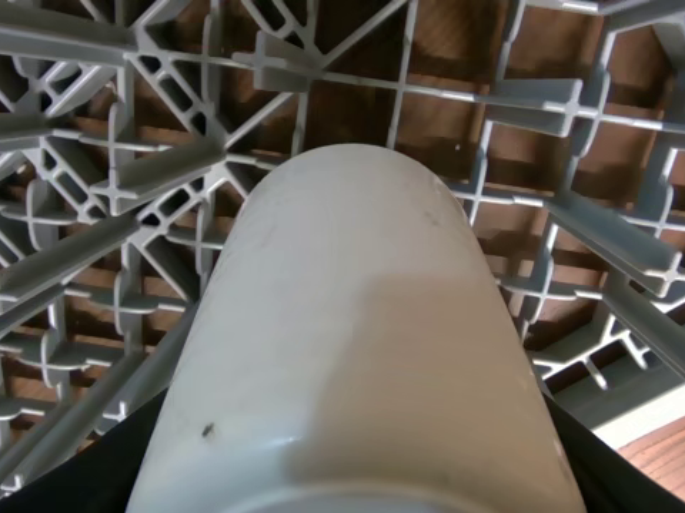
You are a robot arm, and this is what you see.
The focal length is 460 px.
**Question:** What distance separates the point at (473, 171) from the camera?
A. 4 inches
B. 8 inches
C. 2 inches
**Answer:** B.

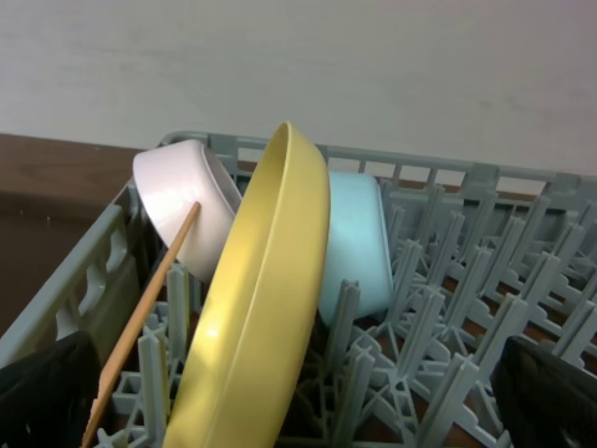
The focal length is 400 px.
**Question:** What distance separates the point at (178, 97) from the camera?
A. 14 inches
B. 22 inches
**Answer:** B.

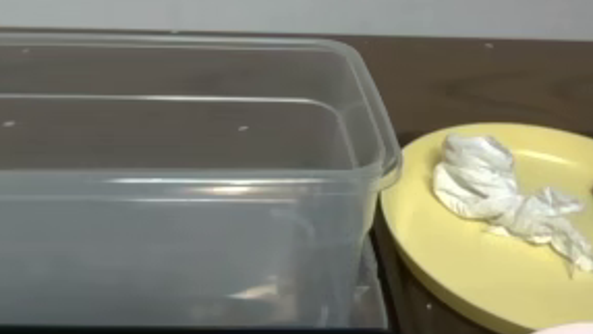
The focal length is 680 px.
**Question:** What distance separates the point at (353, 204) from the camera?
A. 5 inches
B. 10 inches
C. 20 inches
**Answer:** B.

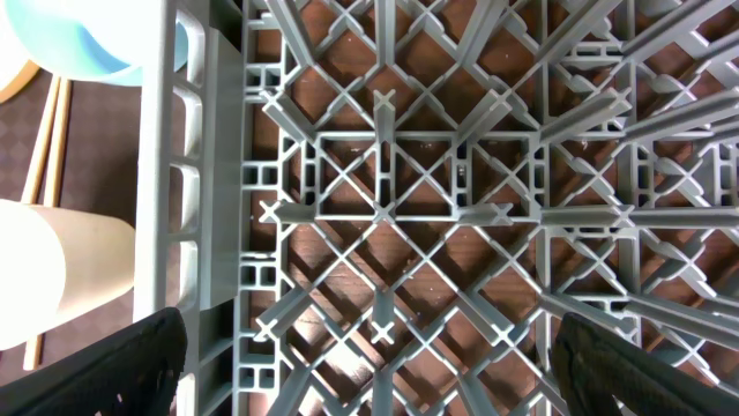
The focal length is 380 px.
**Question:** What distance separates the point at (127, 78) from the camera?
A. 9 inches
B. 4 inches
C. 2 inches
D. 1 inch
**Answer:** A.

